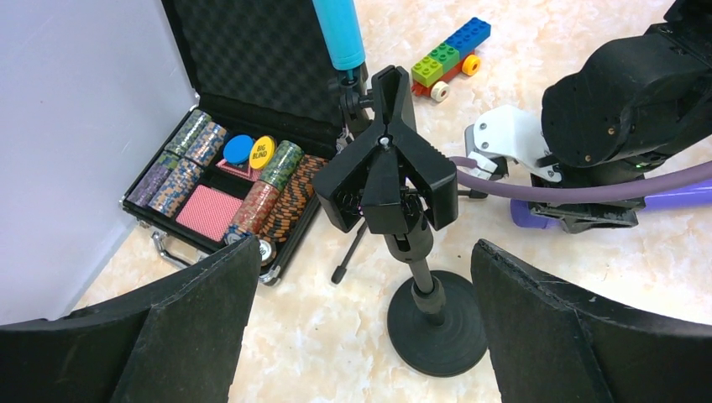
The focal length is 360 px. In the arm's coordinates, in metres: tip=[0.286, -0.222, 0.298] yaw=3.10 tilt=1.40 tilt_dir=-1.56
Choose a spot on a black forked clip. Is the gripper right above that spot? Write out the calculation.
Black forked clip: at (389, 155)
Spot straight below the gripper: (433, 345)
Error right in the picture: about 0.018 m (measured in the arm's xy plane; from this camera angle, the point appears left of the landing spot)
Error up in the picture: about 0.024 m
Picture right, in the arm's axes = (cos(yaw), sin(yaw)) = (cos(3.10), sin(3.10)) = (-0.999, 0.042)
Picture up, in the arm's axes = (-sin(yaw), cos(yaw)) = (-0.042, -0.999)
Move = error right * picture right + error up * picture up = 0.018 * (-0.999, 0.042) + 0.024 * (-0.042, -0.999) = (-0.019, -0.023) m
Target = tip + move = (0.286, -0.222) + (-0.019, -0.023) = (0.267, -0.245) m
Distance to move = sqrt((-0.019)^2 + (-0.023)^2) = 0.030 m
Lined up (within 0.02 m)? 0.030 >= 0.02, so no
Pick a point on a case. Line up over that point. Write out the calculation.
Case: at (260, 70)
Spot straight below the gripper: (433, 345)
Error right in the picture: about -0.199 m
Error up in the picture: about 0.358 m
Picture right, in the arm's axes = (cos(yaw), sin(yaw)) = (cos(3.10), sin(3.10)) = (-0.999, 0.042)
Picture up, in the arm's axes = (-sin(yaw), cos(yaw)) = (-0.042, -0.999)
Move = error right * picture right + error up * picture up = -0.199 * (-0.999, 0.042) + 0.358 * (-0.042, -0.999) = (0.184, -0.366) m
Target = tip + move = (0.286, -0.222) + (0.184, -0.366) = (0.470, -0.588) m
Distance to move = sqrt(0.184^2 + (-0.366)^2) = 0.410 m
Lined up already (within 0.02 m)? 0.410 >= 0.02, so no
